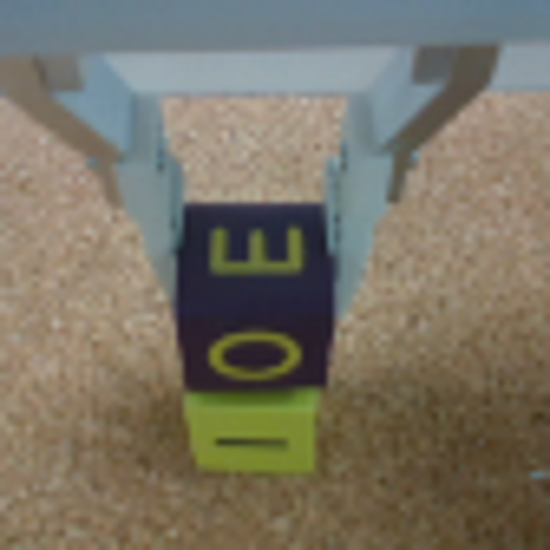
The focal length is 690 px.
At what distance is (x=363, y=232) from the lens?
0.533ft

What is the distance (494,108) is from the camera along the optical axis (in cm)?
32.8

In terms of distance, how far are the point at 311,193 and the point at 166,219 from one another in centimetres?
13.3

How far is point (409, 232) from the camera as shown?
0.268 meters

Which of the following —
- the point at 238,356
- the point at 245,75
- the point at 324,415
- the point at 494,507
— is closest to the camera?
the point at 238,356

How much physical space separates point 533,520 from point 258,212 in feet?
0.364

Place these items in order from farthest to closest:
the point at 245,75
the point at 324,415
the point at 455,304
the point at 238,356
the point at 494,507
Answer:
the point at 245,75 > the point at 455,304 > the point at 324,415 > the point at 494,507 > the point at 238,356

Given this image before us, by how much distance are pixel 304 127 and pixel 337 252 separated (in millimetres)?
159

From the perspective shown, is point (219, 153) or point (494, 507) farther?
point (219, 153)

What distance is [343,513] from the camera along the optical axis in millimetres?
188

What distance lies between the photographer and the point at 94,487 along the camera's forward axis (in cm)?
19.3

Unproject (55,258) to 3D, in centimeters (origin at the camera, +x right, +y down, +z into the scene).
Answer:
(-8.4, -0.7, 25.6)

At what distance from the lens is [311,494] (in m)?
0.192

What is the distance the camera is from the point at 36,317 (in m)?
0.236

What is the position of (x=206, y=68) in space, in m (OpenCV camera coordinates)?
(-0.037, -0.102, 0.339)

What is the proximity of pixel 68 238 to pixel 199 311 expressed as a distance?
0.389 feet

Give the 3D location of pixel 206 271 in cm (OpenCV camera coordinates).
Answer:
(-1.9, -0.1, 17.0)

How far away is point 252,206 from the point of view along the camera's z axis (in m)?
0.183

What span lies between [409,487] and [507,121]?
0.640 ft

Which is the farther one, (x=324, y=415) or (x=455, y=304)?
(x=455, y=304)

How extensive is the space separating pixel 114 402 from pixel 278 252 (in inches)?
3.06

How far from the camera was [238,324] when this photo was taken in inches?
6.61

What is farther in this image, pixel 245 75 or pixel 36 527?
pixel 245 75
